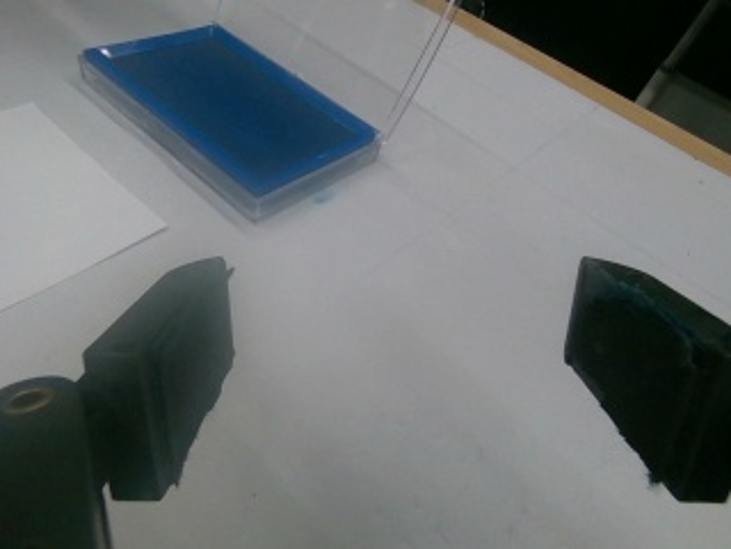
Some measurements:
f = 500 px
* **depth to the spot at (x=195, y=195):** 8.6 inches.
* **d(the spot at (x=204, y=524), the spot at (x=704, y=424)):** 4.8 inches.
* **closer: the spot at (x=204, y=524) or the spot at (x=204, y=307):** The spot at (x=204, y=307).
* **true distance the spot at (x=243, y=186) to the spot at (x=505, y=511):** 6.2 inches.
